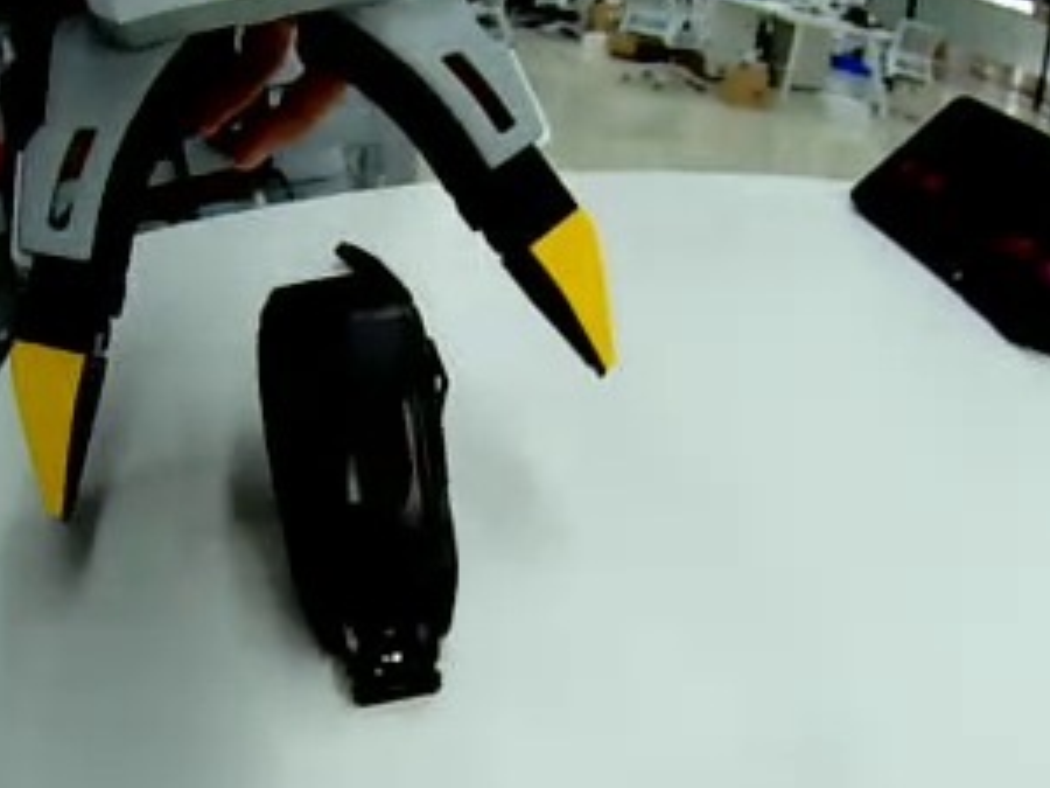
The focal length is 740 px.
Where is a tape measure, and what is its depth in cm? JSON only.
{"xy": [358, 474], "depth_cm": 18.0}
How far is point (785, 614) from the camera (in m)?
0.21
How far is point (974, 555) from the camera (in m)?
0.23
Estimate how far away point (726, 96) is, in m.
3.33
